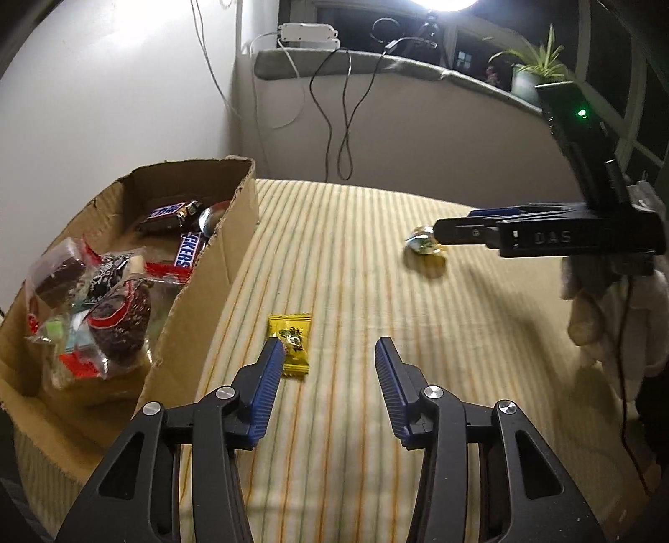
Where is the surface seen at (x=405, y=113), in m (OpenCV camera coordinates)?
(0.167, -0.367, 0.471)

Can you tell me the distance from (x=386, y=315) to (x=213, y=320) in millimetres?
119

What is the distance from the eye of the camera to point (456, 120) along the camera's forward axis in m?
0.46

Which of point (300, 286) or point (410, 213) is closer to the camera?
point (300, 286)

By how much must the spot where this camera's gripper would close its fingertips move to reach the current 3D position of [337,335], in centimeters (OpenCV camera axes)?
(0.5, 0.2, 3.8)

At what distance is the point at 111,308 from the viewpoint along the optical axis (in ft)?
0.28

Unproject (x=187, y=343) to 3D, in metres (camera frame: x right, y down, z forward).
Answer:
(-0.071, 0.032, 0.111)

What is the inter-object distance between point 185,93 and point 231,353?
1.414 feet

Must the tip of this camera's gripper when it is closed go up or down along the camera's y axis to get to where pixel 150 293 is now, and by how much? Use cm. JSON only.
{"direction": "up", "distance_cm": 2.7}

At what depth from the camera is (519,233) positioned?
0.11 metres

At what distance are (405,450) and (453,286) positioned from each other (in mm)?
142

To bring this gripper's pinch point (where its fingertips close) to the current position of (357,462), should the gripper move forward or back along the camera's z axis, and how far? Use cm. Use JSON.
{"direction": "back", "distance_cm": 2.0}

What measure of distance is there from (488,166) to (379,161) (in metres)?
0.29

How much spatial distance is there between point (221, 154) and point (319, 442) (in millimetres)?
574

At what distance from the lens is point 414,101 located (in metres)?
0.45

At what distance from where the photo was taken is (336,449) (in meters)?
0.12

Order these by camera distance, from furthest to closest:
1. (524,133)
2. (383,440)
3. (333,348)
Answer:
(524,133) > (333,348) > (383,440)

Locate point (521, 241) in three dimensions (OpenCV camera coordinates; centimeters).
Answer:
(10.1, -2.0, 10.9)

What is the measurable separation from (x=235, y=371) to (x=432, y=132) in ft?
1.98

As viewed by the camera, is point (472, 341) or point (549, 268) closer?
point (472, 341)

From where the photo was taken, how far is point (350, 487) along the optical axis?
100mm

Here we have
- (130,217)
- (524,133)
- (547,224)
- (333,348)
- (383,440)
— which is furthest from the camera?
(524,133)

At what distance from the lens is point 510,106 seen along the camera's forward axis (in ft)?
1.32

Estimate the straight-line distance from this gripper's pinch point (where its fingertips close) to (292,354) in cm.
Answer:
3.0

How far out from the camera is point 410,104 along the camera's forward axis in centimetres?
45.6

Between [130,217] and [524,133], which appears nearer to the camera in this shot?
[130,217]

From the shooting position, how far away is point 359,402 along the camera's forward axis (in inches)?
5.34
